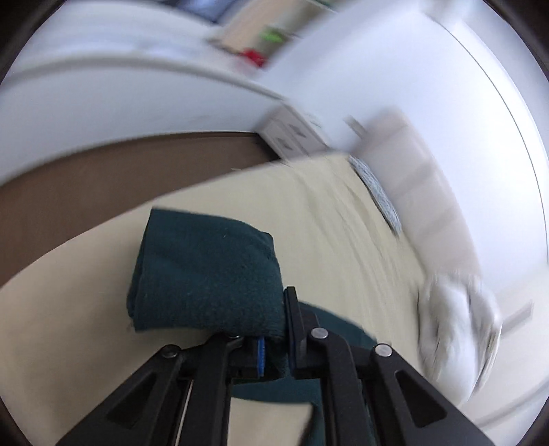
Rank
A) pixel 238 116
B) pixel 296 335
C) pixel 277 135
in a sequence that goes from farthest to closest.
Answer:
pixel 277 135 > pixel 238 116 > pixel 296 335

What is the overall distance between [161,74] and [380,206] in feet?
4.372

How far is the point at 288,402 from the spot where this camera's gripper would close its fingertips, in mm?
134

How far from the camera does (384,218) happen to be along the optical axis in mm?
1122

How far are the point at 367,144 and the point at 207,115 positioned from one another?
46.28 inches

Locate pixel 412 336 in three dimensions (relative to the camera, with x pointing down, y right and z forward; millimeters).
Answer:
(331, 460, 531)

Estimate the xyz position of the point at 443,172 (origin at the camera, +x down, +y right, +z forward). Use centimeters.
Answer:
(-55.6, 146.5, 131.7)

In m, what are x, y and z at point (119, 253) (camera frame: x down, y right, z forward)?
(0.013, -0.121, 0.134)

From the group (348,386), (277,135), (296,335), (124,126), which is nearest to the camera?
(348,386)

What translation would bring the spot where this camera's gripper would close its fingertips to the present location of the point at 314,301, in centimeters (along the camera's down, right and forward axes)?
(5.2, 5.5, 14.2)

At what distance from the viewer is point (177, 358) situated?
6.1 cm

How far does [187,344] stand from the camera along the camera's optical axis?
137mm

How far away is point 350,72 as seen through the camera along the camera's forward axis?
1381mm

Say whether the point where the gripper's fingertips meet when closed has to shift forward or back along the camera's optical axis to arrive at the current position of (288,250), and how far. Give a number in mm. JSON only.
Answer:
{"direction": "forward", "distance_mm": 162}

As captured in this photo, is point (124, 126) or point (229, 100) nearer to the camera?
point (124, 126)

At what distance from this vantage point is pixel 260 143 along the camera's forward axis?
164.9 cm

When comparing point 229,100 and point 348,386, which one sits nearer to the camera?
point 348,386

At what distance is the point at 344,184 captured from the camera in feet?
2.485

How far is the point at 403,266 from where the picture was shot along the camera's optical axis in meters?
0.881

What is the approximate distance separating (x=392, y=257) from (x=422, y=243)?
982 mm

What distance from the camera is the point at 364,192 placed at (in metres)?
1.043

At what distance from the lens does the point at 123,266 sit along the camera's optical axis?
0.132 m

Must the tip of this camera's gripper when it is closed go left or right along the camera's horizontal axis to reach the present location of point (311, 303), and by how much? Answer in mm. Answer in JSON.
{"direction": "right", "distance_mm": 50}

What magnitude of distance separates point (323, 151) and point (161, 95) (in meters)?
1.112

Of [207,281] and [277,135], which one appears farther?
[277,135]

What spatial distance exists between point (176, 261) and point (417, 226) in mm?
1758

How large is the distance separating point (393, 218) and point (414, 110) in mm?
1085
